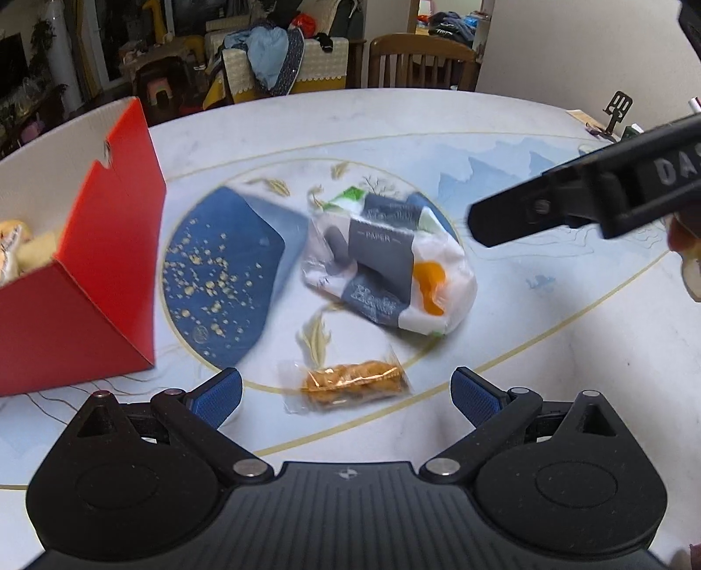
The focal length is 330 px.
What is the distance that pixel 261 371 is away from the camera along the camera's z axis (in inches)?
7.36

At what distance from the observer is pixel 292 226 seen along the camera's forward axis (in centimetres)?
26.1

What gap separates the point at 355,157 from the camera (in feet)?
1.083

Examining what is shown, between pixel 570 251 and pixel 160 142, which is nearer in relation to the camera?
pixel 570 251

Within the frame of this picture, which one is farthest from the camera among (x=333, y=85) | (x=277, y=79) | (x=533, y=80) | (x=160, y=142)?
(x=333, y=85)

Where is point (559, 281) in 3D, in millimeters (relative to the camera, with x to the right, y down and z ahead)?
(184, -12, 246)

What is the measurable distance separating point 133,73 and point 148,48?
26.83 inches

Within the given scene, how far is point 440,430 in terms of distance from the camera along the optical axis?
17.0 cm

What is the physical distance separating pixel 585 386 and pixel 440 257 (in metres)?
0.151

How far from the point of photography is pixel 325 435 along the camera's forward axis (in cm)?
16.7

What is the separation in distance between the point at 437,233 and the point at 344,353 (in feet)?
0.294

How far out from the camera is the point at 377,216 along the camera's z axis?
0.197 meters

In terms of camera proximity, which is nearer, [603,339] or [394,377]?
[394,377]

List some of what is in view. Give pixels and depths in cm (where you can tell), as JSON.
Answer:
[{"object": "red box", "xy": [88, 285], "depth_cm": 11.8}, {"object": "small phone stand", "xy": [618, 110]}]

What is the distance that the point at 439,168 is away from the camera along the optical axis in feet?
1.088

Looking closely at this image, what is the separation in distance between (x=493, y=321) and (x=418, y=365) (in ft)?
0.225

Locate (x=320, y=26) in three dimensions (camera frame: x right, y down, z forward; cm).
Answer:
(-17.6, -154.7, 141.9)

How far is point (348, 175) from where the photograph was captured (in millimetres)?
309
